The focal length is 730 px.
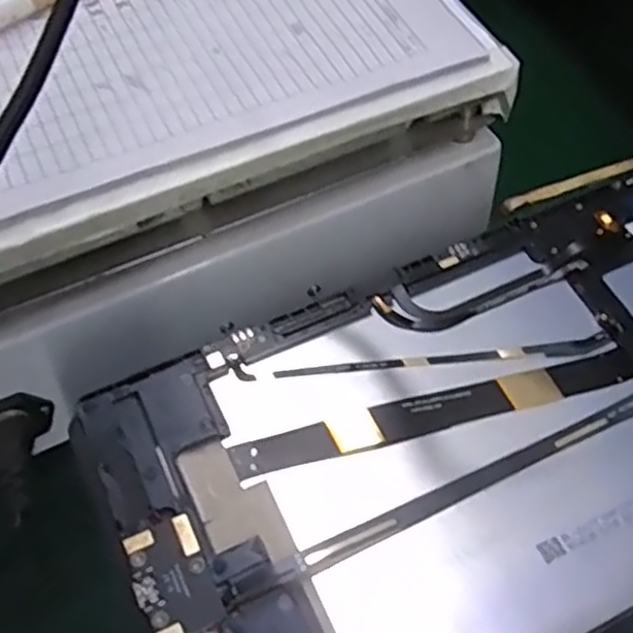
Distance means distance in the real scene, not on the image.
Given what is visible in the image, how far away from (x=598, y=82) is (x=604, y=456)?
26.47 inches

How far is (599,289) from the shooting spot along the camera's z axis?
0.880ft

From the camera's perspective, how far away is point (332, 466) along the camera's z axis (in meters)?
0.23

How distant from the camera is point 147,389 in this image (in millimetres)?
257

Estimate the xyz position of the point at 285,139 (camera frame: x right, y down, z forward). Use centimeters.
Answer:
(-1.1, -6.9, 30.0)

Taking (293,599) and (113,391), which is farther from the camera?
(113,391)

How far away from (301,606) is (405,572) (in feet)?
0.11

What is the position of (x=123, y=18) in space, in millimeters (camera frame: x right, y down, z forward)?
(-84, -130, 348)

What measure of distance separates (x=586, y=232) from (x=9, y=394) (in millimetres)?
257

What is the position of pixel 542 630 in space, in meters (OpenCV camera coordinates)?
(0.066, 0.092, 0.199)

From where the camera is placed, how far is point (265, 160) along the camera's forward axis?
300 millimetres

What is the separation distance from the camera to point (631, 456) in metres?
0.23

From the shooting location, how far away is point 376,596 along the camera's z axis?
20.9 centimetres

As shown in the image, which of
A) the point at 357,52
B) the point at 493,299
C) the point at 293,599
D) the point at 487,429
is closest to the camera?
the point at 293,599

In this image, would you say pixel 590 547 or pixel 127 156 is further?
pixel 127 156

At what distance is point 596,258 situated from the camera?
0.28 meters

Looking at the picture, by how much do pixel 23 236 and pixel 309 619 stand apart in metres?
0.17

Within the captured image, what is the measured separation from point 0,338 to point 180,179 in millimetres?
102

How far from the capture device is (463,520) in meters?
0.22

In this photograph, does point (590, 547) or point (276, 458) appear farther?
point (276, 458)

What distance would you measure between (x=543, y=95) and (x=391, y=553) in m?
0.71

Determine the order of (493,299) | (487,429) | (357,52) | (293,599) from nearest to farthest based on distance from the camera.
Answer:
1. (293,599)
2. (487,429)
3. (493,299)
4. (357,52)

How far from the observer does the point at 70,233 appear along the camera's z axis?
0.28m
